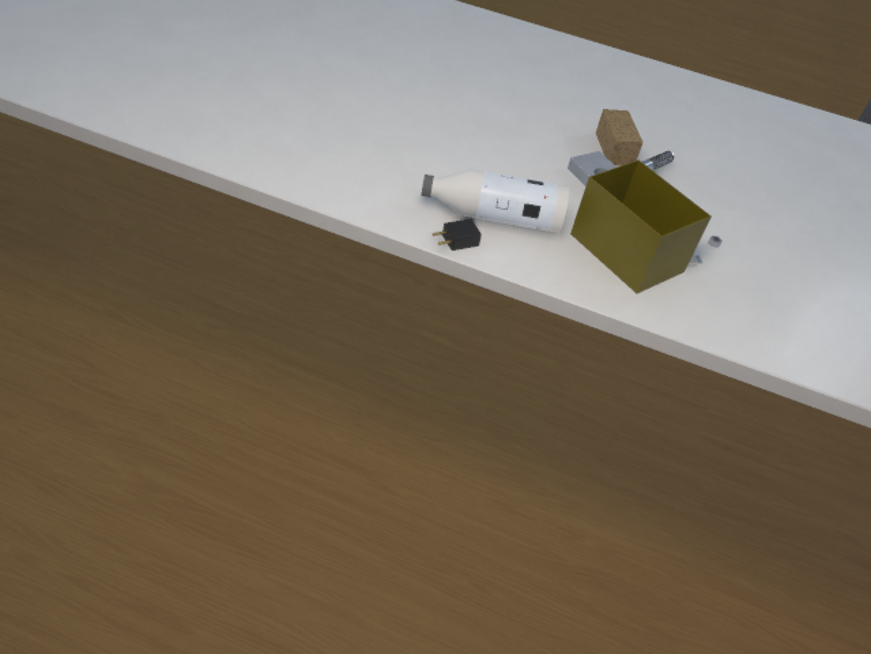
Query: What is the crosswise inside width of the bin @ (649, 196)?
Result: 9 centimeters
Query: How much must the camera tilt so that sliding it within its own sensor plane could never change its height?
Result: 44°
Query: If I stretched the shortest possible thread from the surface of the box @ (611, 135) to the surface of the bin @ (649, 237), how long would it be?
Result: 13 centimeters
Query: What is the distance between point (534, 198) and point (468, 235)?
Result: 10 centimeters
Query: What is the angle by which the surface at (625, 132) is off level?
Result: 0°
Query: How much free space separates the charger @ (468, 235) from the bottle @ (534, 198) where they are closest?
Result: 1 centimeter
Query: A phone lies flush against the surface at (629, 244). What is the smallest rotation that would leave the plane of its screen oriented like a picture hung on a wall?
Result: 0°
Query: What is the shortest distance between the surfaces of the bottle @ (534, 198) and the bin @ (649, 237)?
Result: 2 centimeters
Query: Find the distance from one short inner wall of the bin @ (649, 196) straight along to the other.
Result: 13 centimeters
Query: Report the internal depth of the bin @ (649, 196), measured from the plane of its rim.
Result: 10 centimeters
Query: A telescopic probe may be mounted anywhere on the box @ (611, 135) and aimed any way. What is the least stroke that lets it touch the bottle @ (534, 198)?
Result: 17 centimeters
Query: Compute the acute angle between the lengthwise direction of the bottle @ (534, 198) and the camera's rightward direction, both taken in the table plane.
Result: 7°
